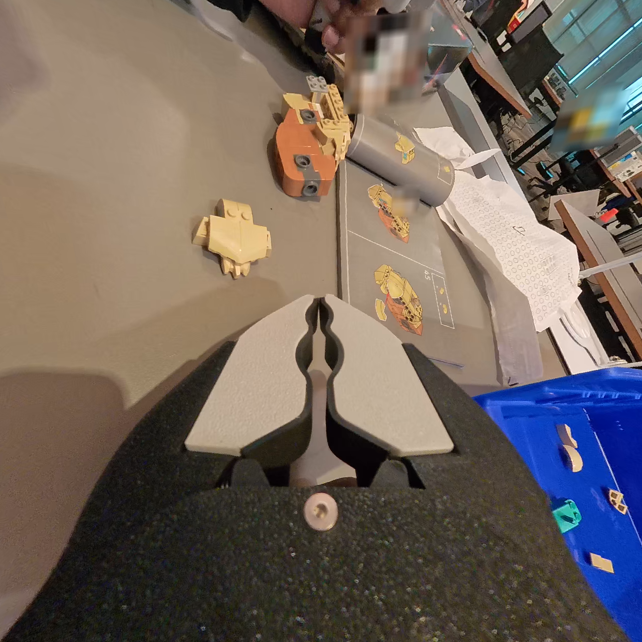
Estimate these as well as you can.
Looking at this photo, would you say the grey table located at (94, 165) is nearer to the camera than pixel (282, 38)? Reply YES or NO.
YES.

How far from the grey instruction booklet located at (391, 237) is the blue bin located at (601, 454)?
32.6 cm.

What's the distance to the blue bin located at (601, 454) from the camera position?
30.4 cm.

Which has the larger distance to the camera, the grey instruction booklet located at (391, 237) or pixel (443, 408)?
The grey instruction booklet located at (391, 237).

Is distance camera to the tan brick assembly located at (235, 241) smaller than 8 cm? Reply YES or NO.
NO.

